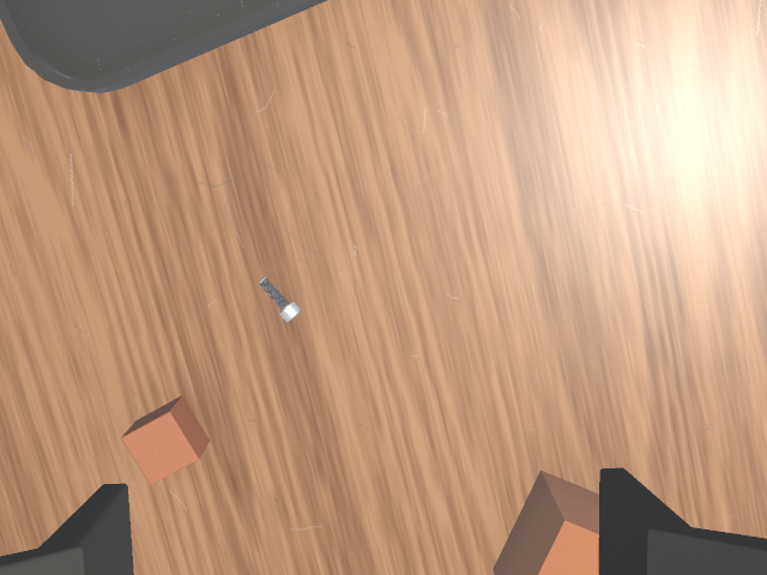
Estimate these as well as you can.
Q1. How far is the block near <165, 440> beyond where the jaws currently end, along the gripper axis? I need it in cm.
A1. Around 26.1 centimeters.

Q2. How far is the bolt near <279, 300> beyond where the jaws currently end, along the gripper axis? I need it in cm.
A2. Around 27.8 centimeters.

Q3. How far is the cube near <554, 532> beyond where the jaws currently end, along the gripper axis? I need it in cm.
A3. Around 23.0 centimeters.

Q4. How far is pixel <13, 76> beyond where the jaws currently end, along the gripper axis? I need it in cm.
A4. Around 28.5 centimeters.

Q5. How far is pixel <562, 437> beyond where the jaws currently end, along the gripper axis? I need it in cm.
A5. Around 28.2 centimeters.

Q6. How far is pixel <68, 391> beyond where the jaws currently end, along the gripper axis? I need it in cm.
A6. Around 28.9 centimeters.

